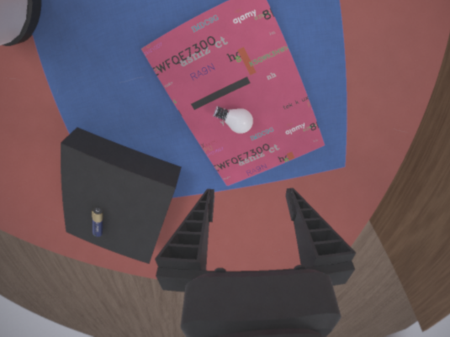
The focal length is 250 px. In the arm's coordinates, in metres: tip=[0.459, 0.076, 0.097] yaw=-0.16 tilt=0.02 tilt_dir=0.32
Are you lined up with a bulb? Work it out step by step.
Bulb: at (235, 118)
Going straight down, the gripper lands at: (243, 132)
Error right in the picture ≈ -0.009 m
Error up in the picture ≈ 0.016 m
Picture right, in the arm's axes = (cos(yaw), sin(yaw)) = (cos(-0.16), sin(-0.16)) = (0.987, -0.159)
Picture up, in the arm's axes = (-sin(yaw), cos(yaw)) = (0.159, 0.987)
Move = error right · picture right + error up · picture up = -0.009 · (0.987, -0.159) + 0.016 · (0.159, 0.987) = (-0.006, 0.017) m
New position = tip + move = (0.459, 0.076) + (-0.006, 0.017) = (0.453, 0.093) m
Length of the move = √((-0.006)² + 0.017²) = 0.018 m
Lined up (within 0.02 m)? 0.018 < 0.02, so yes
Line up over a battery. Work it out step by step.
Battery: at (97, 221)
Going straight down, the gripper lands at: (243, 132)
Error right in the picture ≈ -0.182 m
Error up in the picture ≈ -0.112 m
Picture right, in the arm's axes = (cos(yaw), sin(yaw)) = (cos(-0.16), sin(-0.16)) = (0.987, -0.159)
Picture up, in the arm's axes = (-sin(yaw), cos(yaw)) = (0.159, 0.987)
Move = error right · picture right + error up · picture up = -0.182 · (0.987, -0.159) + (-0.112) · (0.159, 0.987) = (-0.197, -0.082) m
New position = tip + move = (0.459, 0.076) + (-0.197, -0.082) = (0.262, -0.006) m
Length of the move = √((-0.197)² + (-0.082)²) = 0.213 m
Lined up before moving (within 0.02 m)? 0.213 ≥ 0.02, so no
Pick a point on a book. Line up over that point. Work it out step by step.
Book: at (235, 76)
Going straight down, the gripper lands at: (243, 132)
Error right in the picture ≈ -0.008 m
Error up in the picture ≈ 0.050 m
Picture right, in the arm's axes = (cos(yaw), sin(yaw)) = (cos(-0.16), sin(-0.16)) = (0.987, -0.159)
Picture up, in the arm's axes = (-sin(yaw), cos(yaw)) = (0.159, 0.987)
Move = error right · picture right + error up · picture up = -0.008 · (0.987, -0.159) + 0.050 · (0.159, 0.987) = (0.000, 0.051) m
New position = tip + move = (0.459, 0.076) + (0.000, 0.051) = (0.459, 0.127) m
Length of the move = √(0.000² + 0.051²) = 0.051 m
Lined up before moving (within 0.02 m)? 0.051 ≥ 0.02, so no
